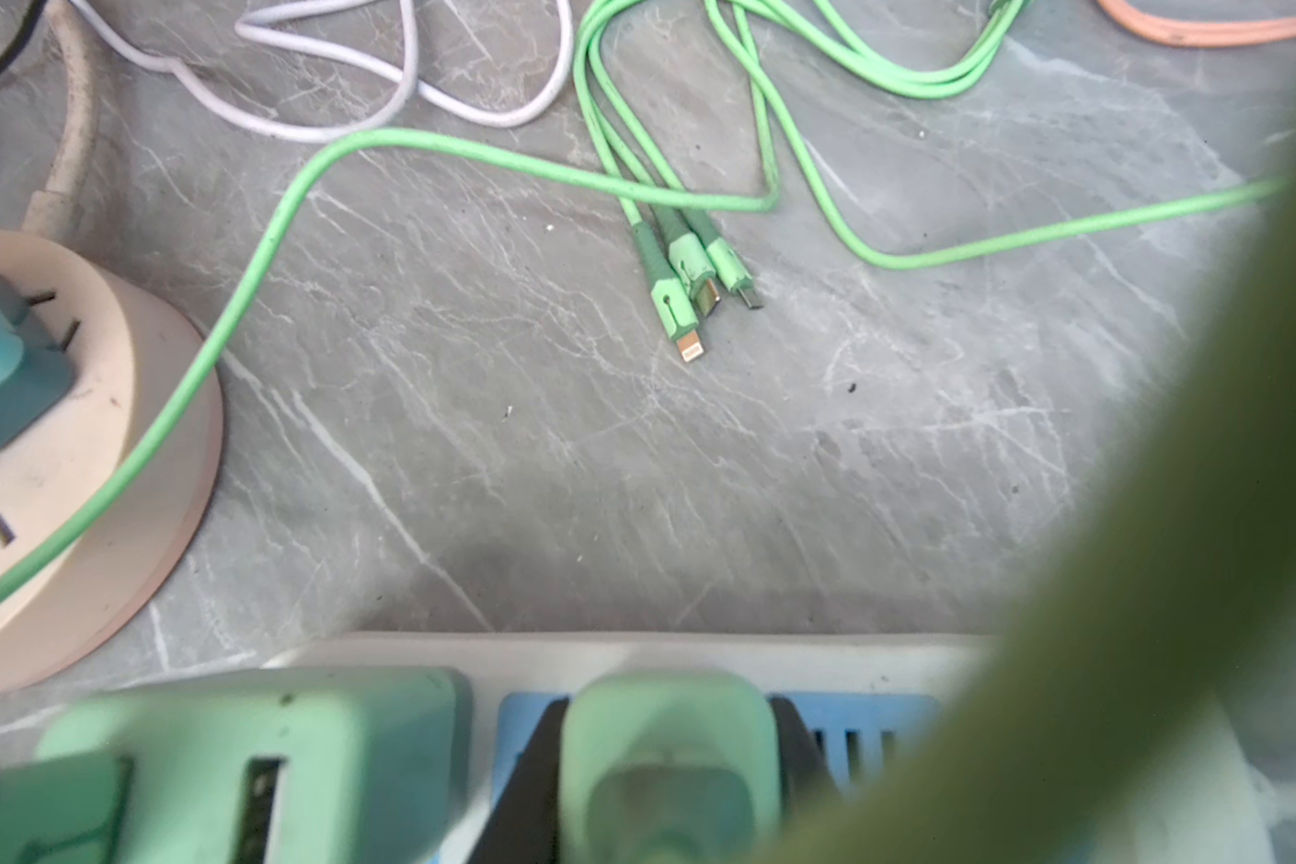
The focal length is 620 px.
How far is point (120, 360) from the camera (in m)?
0.14
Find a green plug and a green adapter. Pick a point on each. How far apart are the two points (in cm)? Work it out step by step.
Green plug: pixel (671, 297), depth ≈ 16.5 cm
Green adapter: pixel (298, 789), depth ≈ 7.3 cm
Gap across the image ≈ 7.8 cm
Depth gap = 16.5 - 7.3 = 9.2 cm
Distance = √(gap across the image² + depth gap²) = √(7.8² + 9.2²) = 12.1 cm
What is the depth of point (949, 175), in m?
0.18
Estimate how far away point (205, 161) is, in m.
0.19
